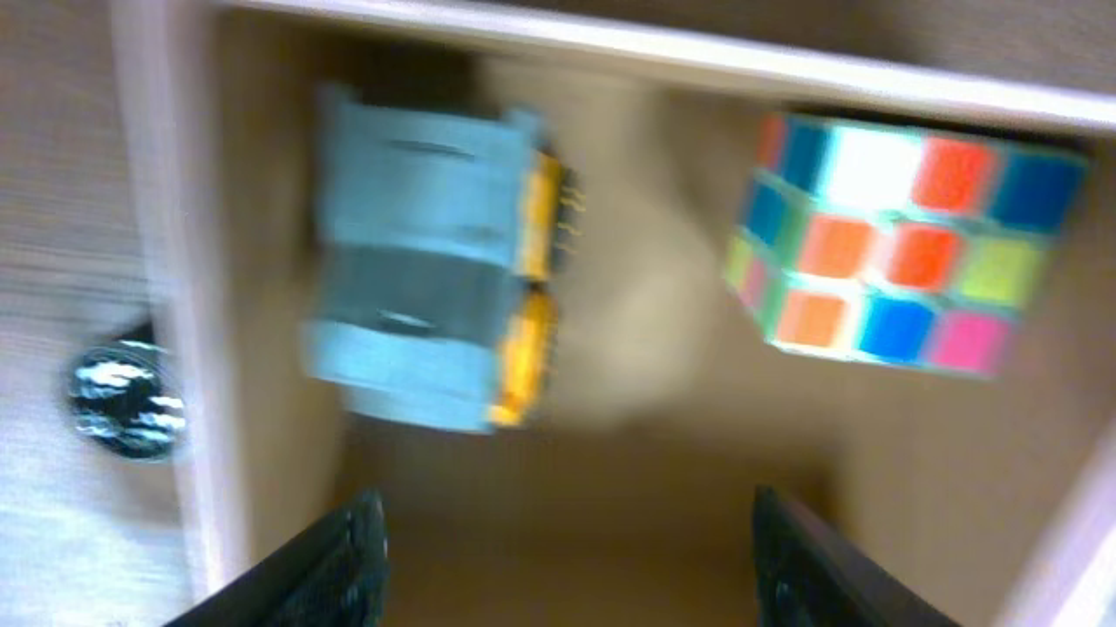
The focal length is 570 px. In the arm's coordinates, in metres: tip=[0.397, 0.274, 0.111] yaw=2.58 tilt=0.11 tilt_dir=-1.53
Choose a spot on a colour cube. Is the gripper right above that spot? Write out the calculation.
Colour cube: pixel (904, 216)
Going straight down, the gripper lands at: (574, 299)
Offset right in the image ≈ 0.079 m
Offset up in the image ≈ 0.041 m
Image right, in the arm's axes = (cos(yaw), sin(yaw)) = (cos(2.58), sin(2.58)) = (-0.846, 0.533)
Image up, in the arm's axes = (-sin(yaw), cos(yaw)) = (-0.533, -0.846)
Move = offset right × image right + offset up × image up = 0.079 × (-0.846, 0.533) + 0.041 × (-0.533, -0.846) = (-0.089, 0.007) m
New position = tip + move = (0.397, 0.274) + (-0.089, 0.007) = (0.308, 0.281) m
Length of the move = √((-0.089)² + 0.007²) = 0.089 m
Lined up (within 0.02 m)? 0.089 ≥ 0.02, so no
